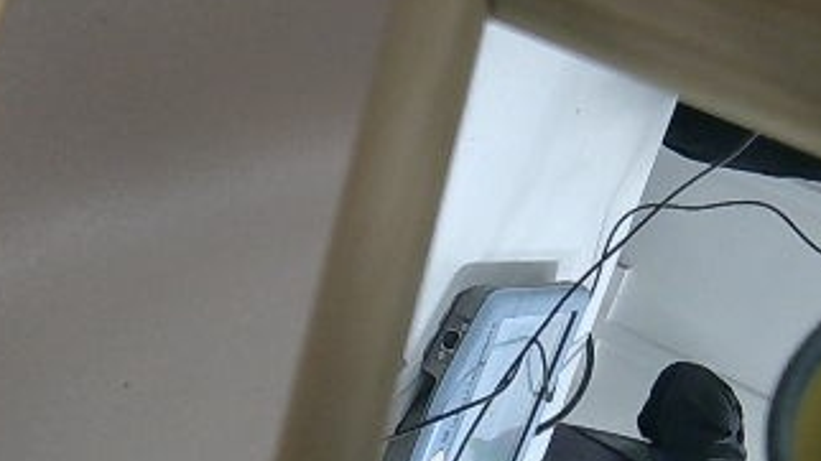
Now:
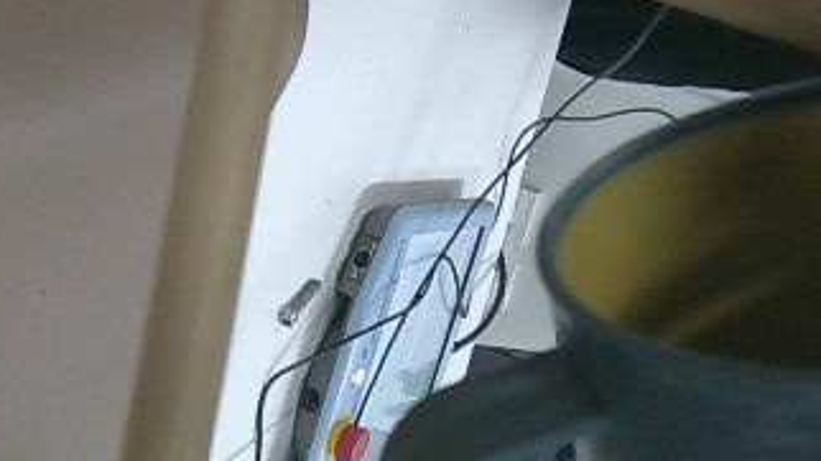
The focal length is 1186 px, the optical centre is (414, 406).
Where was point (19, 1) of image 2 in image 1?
[131, 83]
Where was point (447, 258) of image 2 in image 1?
[537, 342]
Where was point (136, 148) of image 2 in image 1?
[239, 237]
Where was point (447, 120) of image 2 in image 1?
[547, 203]
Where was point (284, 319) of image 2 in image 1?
hidden
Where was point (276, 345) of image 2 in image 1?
hidden
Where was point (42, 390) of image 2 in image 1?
out of view
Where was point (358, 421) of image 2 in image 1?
out of view
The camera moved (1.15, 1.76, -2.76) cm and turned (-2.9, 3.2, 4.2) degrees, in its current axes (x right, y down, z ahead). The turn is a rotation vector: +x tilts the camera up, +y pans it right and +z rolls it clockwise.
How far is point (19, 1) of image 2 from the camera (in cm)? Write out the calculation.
In image 1: (131, 83)
Lens distortion: small
With the camera's turn undone = (131, 83) rotated by (2.9, -3.2, -4.2) degrees = (29, 37)
Parallax in y = 37 - 1 = 36 px
Pixels from centre = 37 - 406 = -369 px
Depth = (focal length * move down - pixels from centre * move ahead) / parallax = (1186 * 1.76 - (-369) * (-2.76)) / 36 = (2087.36 - 1018.44) / 36 = 1068.92 / 36 = 29.7 cm
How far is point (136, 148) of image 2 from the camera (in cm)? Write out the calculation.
In image 1: (239, 237)
Lens distortion: small
With the camera's turn undone = (239, 237) rotated by (2.9, -3.2, -4.2) degrees = (155, 189)
Parallax in y = 189 - 148 = 41 px
Pixels from centre = 189 - 406 = -217 px
Depth = (focal length * move down - pixels from centre * move ahead) / parallax = (1186 * 1.76 - (-217) * (-2.76)) / 41 = (2087.36 - 598.92) / 41 = 1488.44 / 41 = 36.3 cm
